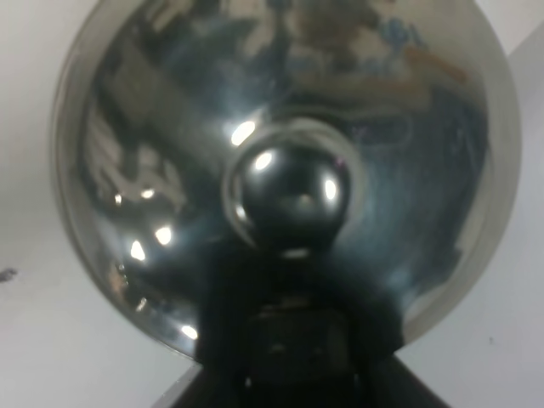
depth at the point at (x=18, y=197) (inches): 8.5
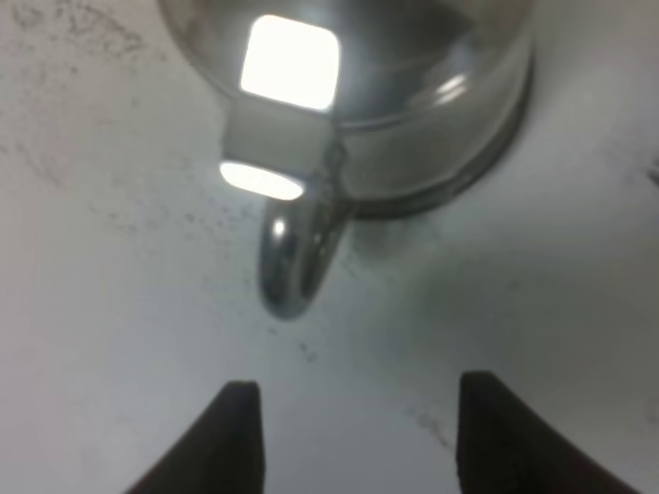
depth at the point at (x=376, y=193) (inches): 6.9
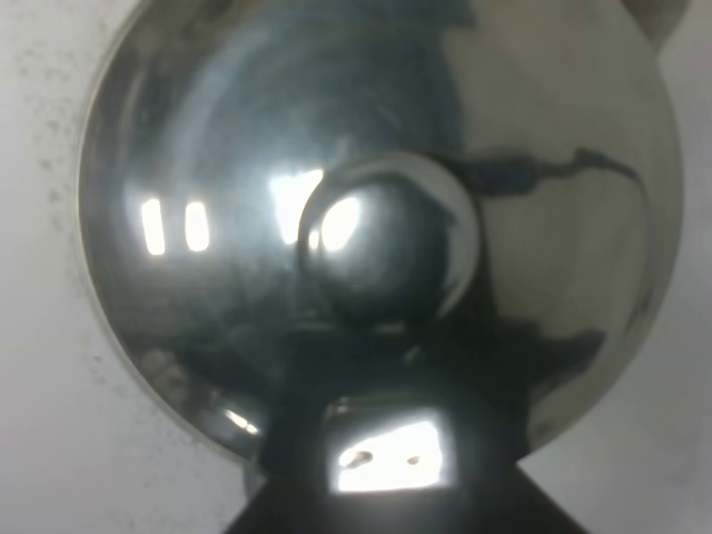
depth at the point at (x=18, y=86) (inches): 7.9
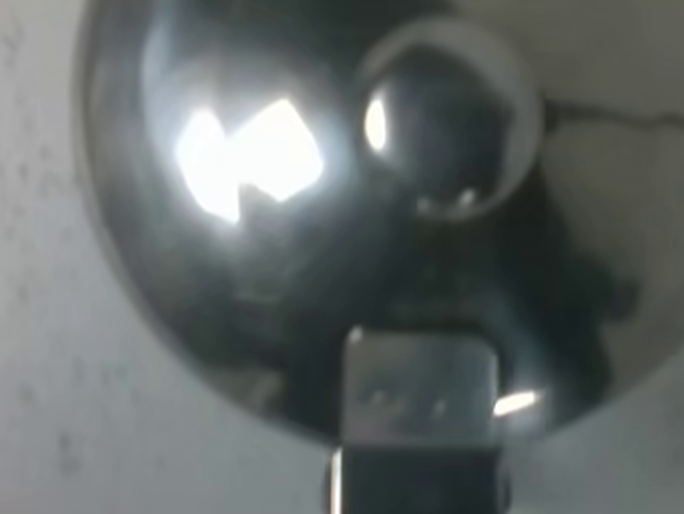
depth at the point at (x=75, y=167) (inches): 8.7
